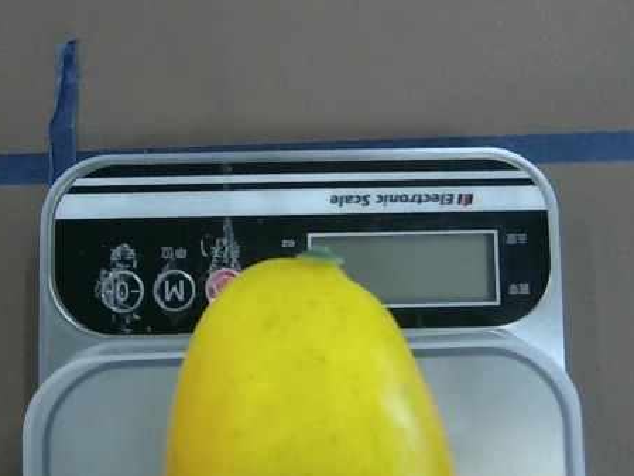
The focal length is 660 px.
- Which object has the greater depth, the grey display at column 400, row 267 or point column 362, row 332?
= grey display at column 400, row 267
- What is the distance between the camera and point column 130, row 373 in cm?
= 16.7
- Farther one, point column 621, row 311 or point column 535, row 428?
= point column 621, row 311
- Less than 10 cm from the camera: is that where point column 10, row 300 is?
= no
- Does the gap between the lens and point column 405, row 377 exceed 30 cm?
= no
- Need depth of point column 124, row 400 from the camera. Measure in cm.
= 16.6
